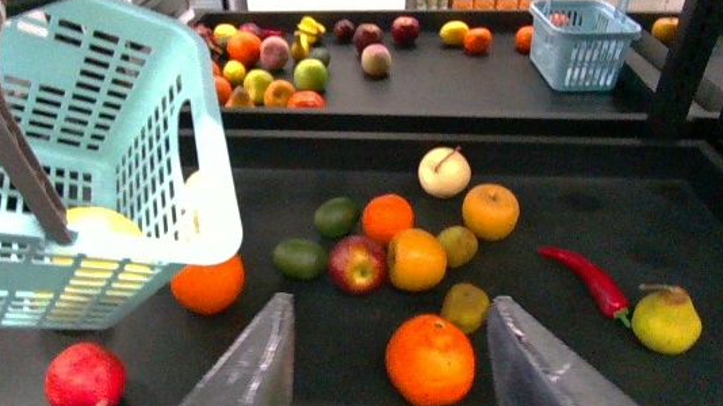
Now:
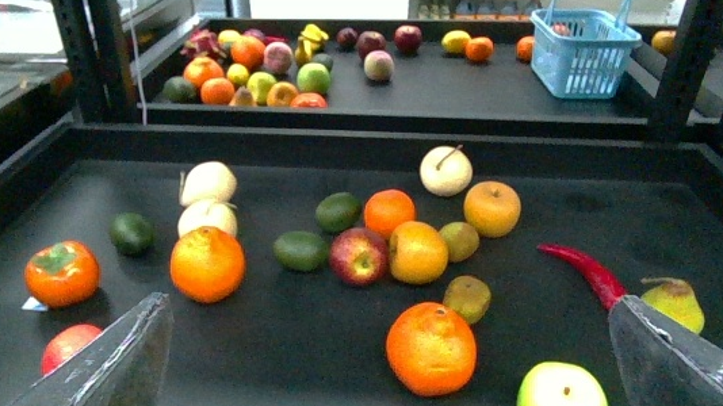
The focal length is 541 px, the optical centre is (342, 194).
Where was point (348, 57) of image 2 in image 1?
[346, 50]
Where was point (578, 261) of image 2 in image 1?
[577, 265]
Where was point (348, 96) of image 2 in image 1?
[346, 93]
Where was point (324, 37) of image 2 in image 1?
[320, 29]
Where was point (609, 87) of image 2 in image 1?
[609, 79]
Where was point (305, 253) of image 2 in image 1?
[304, 261]
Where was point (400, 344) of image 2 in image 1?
[399, 358]
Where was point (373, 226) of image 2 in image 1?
[371, 233]
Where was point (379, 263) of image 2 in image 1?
[378, 271]
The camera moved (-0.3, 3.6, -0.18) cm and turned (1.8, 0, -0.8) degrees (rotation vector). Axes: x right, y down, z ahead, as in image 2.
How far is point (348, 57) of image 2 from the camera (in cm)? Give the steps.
In image 1: (346, 50)
Lens distortion: small
With the camera's turn undone = (346, 50) rotated by (-1.8, 0, 0.8) degrees = (348, 68)
Disparity in y = 68 − 57 = 11 px
Pixels from centre = 68 − 194 = -126 px
Depth = (focal length × move down − pixels from centre × move ahead) / disparity = (541 × 3.6 − (-126) × (-0.18)) / 11 = (1947.6 − 22.68) / 11 = 1924.92 / 11 = 175.0 cm
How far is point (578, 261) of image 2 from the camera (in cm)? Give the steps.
In image 1: (577, 265)
Lens distortion: small
With the camera's turn undone = (577, 265) rotated by (-1.8, 0, 0.8) degrees = (577, 286)
Disparity in y = 286 − 261 = 25 px
Pixels from centre = 286 − 194 = 92 px
Depth = (focal length × move down − pixels from centre × move ahead) / disparity = (541 × 3.6 − 92 × (-0.18)) / 25 = (1947.6 − (-16.56)) / 25 = 1964.16 / 25 = 78.6 cm
